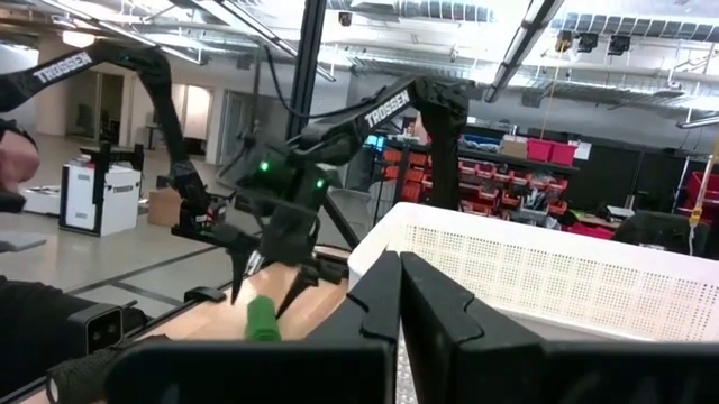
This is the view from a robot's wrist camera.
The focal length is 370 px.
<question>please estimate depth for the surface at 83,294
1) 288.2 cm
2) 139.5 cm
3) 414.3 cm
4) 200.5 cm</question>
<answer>4</answer>
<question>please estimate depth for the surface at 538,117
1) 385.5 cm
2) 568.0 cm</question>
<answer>1</answer>
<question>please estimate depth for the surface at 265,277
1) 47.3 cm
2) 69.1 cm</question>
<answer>2</answer>
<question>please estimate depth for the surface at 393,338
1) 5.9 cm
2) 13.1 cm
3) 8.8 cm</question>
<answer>1</answer>
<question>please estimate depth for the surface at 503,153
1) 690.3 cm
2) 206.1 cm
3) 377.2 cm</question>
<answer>2</answer>
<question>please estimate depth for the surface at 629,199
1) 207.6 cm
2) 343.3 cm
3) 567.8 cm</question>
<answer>2</answer>
